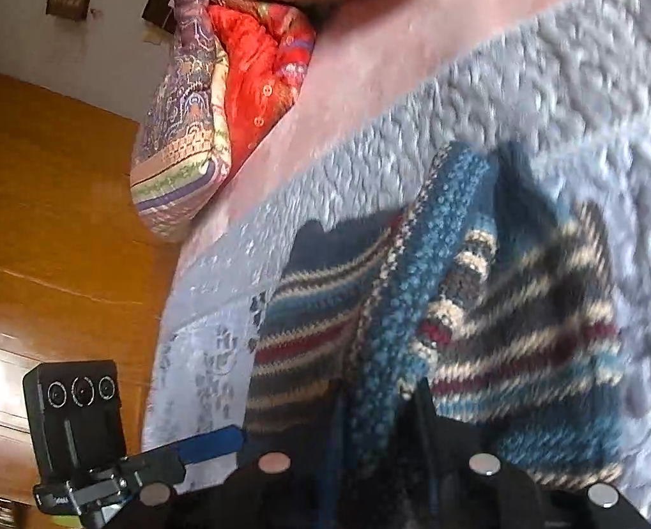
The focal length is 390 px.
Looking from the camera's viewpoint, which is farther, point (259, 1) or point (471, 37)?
point (259, 1)

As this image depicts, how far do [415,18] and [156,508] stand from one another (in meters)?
0.546

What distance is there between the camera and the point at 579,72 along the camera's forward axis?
21.4 cm

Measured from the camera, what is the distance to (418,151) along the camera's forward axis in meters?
0.346

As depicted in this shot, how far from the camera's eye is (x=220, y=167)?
2.276 ft

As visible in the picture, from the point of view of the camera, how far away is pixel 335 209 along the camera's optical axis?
439 millimetres

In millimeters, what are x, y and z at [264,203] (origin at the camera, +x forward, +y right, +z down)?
(629, -99, -99)

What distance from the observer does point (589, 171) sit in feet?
0.638

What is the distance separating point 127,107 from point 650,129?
2.550m

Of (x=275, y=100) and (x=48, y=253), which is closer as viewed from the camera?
(x=275, y=100)

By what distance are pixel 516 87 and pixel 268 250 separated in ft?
1.274

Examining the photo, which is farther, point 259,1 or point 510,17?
point 259,1

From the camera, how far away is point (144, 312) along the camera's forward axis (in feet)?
6.515

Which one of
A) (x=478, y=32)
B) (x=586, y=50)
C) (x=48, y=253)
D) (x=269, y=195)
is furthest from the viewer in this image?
(x=48, y=253)

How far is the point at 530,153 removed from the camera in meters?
0.235

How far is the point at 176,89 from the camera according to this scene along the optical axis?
648 mm

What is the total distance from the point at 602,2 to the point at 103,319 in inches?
86.62

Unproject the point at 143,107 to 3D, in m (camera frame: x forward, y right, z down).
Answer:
(2.084, -1.135, -0.962)

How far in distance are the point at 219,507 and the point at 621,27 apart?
350 millimetres

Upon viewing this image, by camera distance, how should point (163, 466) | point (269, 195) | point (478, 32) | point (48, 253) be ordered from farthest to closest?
point (48, 253) → point (269, 195) → point (478, 32) → point (163, 466)

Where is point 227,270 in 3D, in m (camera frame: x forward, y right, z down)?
(0.681, -0.173, 0.009)

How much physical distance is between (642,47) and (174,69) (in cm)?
74.0

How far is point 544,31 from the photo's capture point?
0.251 meters
